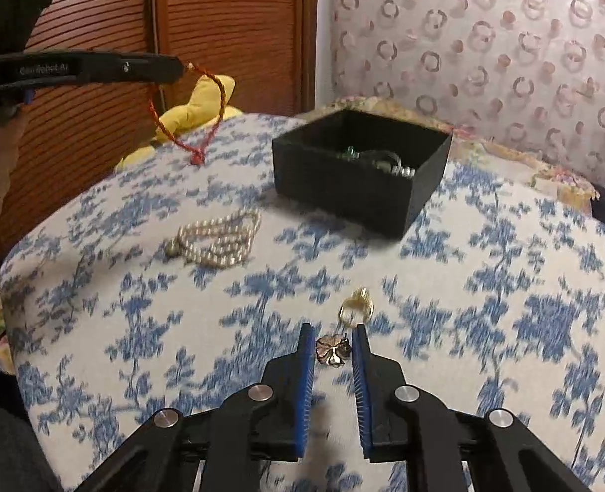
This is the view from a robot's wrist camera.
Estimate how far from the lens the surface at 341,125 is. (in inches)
13.0 inches
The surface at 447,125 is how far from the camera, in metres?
1.284 metres
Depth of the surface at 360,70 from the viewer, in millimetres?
1992 millimetres
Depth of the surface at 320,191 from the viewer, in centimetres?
25.5 centimetres
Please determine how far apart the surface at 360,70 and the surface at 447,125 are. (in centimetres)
105.1 centimetres
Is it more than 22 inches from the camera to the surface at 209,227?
no
